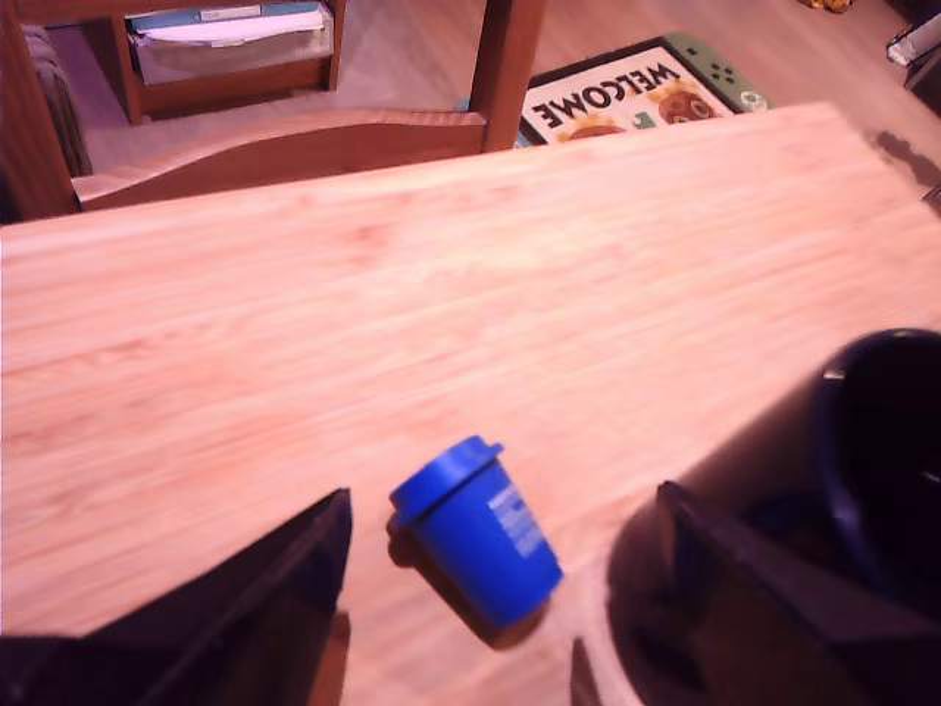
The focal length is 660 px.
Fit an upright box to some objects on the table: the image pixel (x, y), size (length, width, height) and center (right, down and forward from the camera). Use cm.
blue cup with lid: [465, 511], [4.3, 2.9, 3.8], [0.0, 5.2, 17.5] cm

